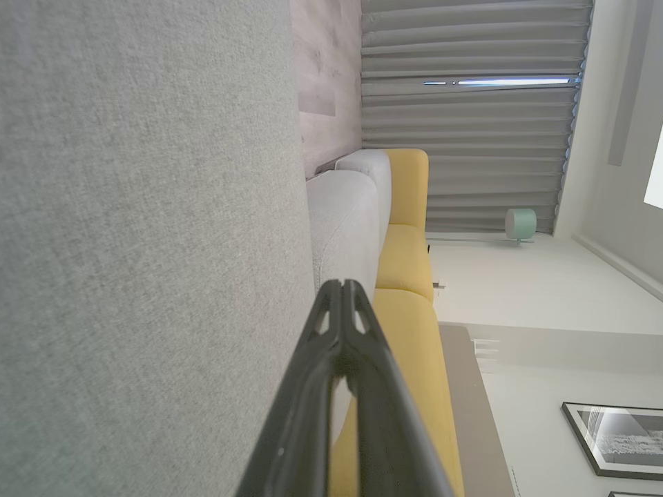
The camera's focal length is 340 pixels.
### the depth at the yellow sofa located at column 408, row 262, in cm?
208 centimeters

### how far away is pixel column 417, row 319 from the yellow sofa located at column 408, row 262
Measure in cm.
64 centimeters

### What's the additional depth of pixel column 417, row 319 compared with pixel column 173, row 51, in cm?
134 centimeters

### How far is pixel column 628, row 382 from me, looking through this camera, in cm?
179 centimeters

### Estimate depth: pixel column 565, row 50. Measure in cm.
299 centimeters

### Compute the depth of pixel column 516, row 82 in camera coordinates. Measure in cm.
315 centimeters

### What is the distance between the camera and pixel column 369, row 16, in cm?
321 centimeters

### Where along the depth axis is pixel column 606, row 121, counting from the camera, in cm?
302 centimeters

